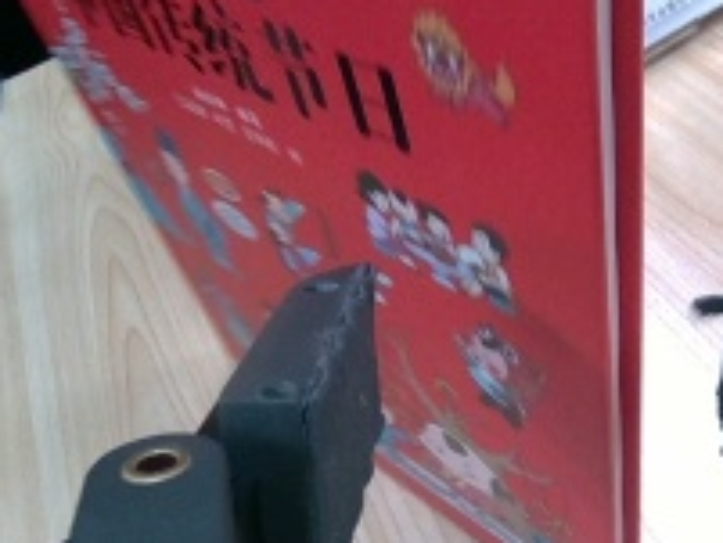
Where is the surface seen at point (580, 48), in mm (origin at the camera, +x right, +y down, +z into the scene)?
(25, -26, 88)

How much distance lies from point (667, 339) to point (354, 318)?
19.3 centimetres

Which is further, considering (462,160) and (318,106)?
(318,106)

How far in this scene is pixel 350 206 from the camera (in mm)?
156

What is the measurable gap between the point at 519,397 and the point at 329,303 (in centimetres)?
7.8

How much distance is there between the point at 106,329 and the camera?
34.9 centimetres

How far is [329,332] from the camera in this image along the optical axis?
0.270 feet

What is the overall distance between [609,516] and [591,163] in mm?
91

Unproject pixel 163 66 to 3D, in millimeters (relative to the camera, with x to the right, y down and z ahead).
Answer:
(-42, -45, 179)

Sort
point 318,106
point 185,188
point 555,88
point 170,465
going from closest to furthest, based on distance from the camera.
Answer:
point 170,465 < point 555,88 < point 318,106 < point 185,188

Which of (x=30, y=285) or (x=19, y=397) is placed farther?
(x=30, y=285)

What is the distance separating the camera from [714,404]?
230 mm

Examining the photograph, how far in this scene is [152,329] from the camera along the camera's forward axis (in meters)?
0.339

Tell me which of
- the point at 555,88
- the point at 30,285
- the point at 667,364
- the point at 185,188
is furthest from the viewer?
the point at 30,285

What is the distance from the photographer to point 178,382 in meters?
0.315

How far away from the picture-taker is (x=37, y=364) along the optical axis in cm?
35.0

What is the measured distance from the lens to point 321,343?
0.080m

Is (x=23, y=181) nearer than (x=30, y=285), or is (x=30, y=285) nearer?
(x=30, y=285)

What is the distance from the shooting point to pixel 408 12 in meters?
0.107

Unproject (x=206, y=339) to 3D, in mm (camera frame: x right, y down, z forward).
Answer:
(-60, 27, 324)

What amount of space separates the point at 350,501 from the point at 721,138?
26.9 cm

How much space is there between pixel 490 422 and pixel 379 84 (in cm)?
8.4

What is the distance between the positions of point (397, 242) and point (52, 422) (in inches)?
8.81
